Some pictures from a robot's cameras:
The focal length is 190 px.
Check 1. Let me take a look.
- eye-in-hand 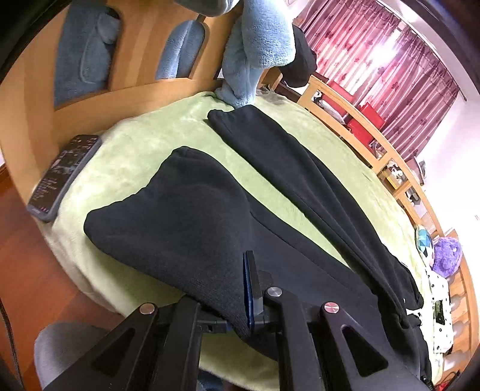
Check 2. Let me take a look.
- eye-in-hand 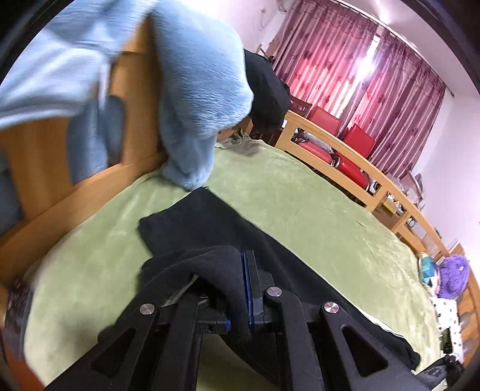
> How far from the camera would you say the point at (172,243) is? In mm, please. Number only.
315
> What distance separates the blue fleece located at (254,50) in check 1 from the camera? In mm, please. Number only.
345
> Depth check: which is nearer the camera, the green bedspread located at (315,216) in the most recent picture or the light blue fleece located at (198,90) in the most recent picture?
light blue fleece
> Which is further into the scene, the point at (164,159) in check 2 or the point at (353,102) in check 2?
point at (353,102) in check 2
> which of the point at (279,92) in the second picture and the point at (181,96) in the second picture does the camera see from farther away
point at (279,92) in the second picture
